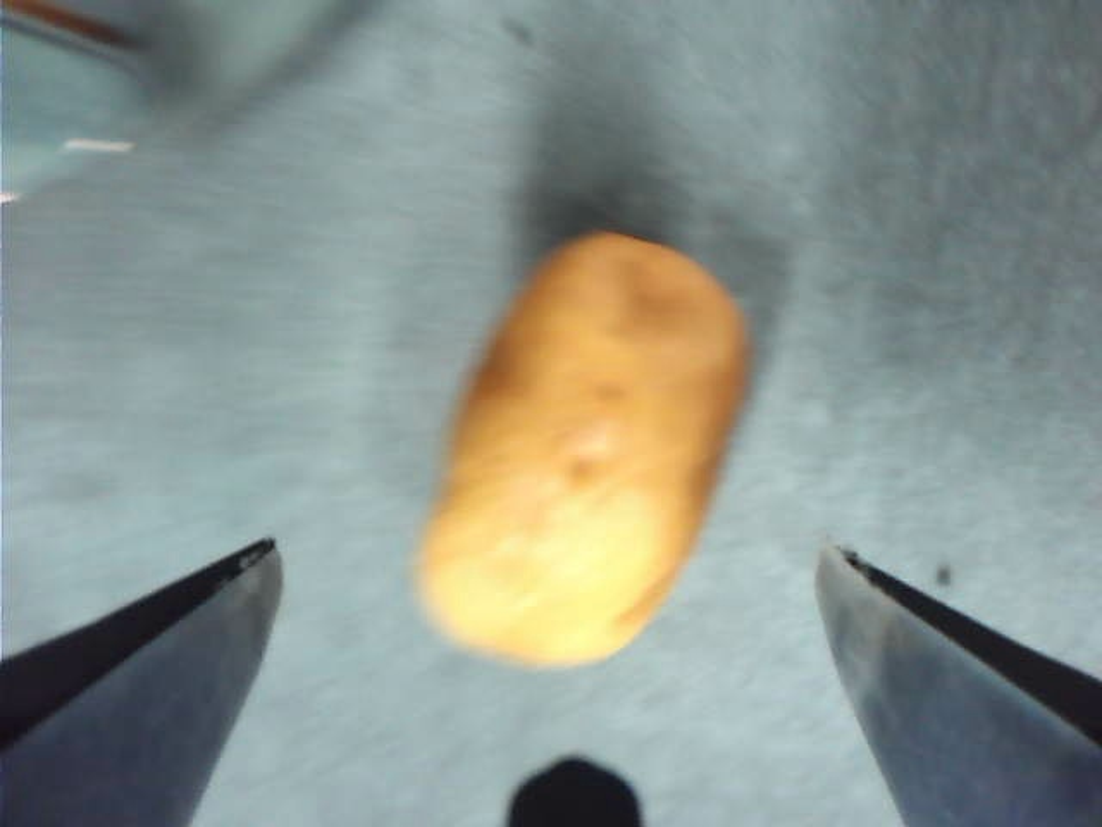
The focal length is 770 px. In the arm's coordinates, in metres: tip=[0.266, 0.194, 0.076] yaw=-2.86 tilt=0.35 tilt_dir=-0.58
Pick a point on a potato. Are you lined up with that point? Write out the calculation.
Potato: at (589, 452)
Where the gripper would land: (582, 536)
Gap right in the picture ≈ 0.001 m
Gap up in the picture ≈ 0.016 m
Picture right, in the arm's axes = (cos(yaw), sin(yaw)) = (cos(-2.86), sin(-2.86)) = (-0.961, -0.278)
Picture up, in the arm's axes = (-sin(yaw), cos(yaw)) = (0.278, -0.961)
Move = gap right × picture right + gap up × picture up = 0.001 × (-0.961, -0.278) + 0.016 × (0.278, -0.961) = (0.003, -0.016) m
Goal = tip + move = (0.266, 0.194) + (0.003, -0.016) = (0.269, 0.178) m
Distance to move = √(0.003² + (-0.016)²) = 0.016 m
Lined up (within 0.02 m)? 0.016 < 0.02, so yes
